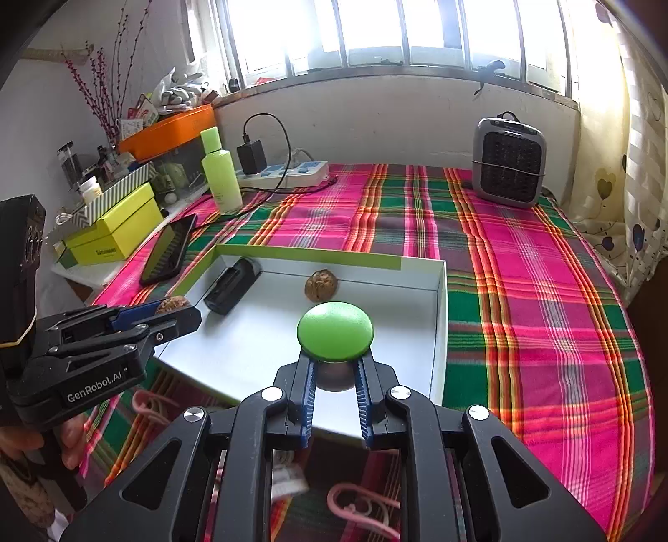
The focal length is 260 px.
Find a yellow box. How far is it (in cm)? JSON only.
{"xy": [128, 222], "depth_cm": 37.5}
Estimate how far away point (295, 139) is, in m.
0.58
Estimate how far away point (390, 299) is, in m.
0.22
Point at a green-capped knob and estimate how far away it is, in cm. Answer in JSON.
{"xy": [335, 332], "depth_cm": 10.9}
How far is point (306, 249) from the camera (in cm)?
23.7
